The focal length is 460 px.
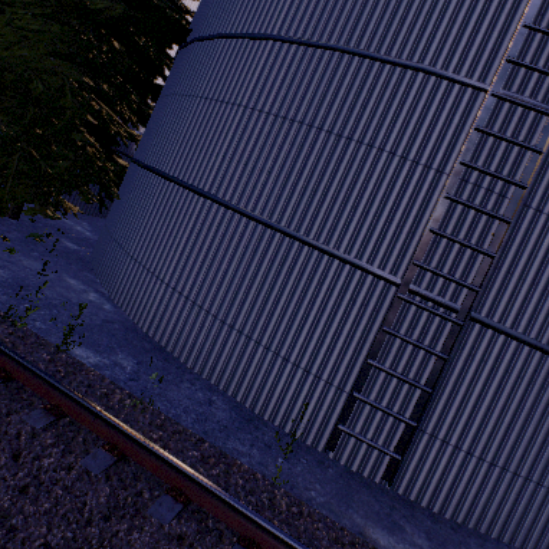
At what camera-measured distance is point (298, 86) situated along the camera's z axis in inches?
299

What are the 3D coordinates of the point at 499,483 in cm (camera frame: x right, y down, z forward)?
(324, 297, 678)

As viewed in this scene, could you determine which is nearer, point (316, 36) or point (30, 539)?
point (30, 539)

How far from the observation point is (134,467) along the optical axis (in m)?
4.64

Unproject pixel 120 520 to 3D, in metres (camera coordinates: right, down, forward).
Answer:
(-1.26, 1.99, 3.95)

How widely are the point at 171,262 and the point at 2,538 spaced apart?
18.5 ft

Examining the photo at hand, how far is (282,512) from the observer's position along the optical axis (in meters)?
5.05

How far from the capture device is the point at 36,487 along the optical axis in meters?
3.91

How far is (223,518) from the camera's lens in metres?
4.42

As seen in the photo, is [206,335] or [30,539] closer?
[30,539]

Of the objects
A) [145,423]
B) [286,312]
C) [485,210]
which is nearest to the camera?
[145,423]

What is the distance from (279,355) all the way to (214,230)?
8.14ft

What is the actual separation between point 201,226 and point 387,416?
4.43 m

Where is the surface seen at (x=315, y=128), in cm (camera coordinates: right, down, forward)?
(67, -241, 734)

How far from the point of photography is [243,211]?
780cm

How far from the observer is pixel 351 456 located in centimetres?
699

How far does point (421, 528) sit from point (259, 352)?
3243 mm

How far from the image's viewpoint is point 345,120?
7135mm

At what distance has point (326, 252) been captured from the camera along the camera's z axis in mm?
7087

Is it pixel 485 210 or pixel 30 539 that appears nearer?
pixel 30 539

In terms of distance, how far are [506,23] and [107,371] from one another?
7.60 meters

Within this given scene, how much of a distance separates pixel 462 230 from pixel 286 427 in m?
3.96

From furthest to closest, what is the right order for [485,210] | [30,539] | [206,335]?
1. [206,335]
2. [485,210]
3. [30,539]
